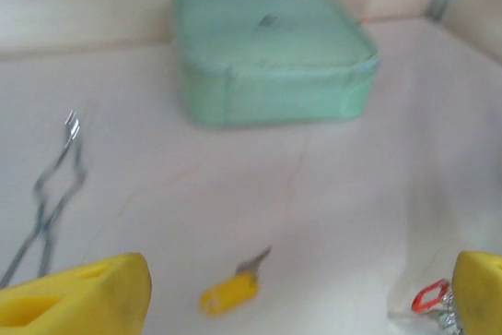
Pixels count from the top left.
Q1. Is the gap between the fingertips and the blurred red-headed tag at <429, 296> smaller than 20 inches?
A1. Yes.

